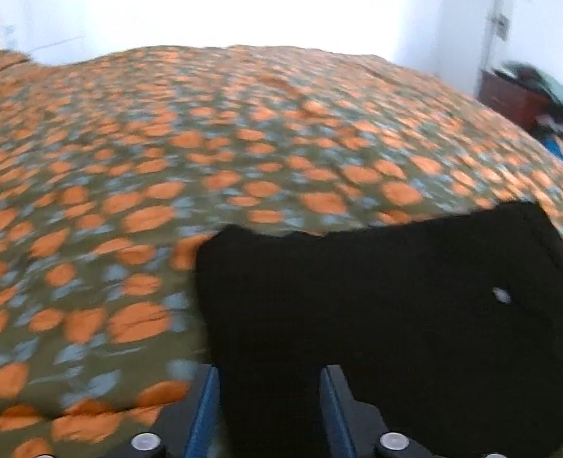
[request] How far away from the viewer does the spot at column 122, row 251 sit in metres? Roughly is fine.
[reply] 0.30 m.
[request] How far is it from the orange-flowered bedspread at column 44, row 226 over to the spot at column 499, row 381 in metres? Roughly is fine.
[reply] 0.45 m.
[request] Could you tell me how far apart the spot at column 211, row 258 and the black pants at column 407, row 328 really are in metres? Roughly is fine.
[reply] 0.15 m.
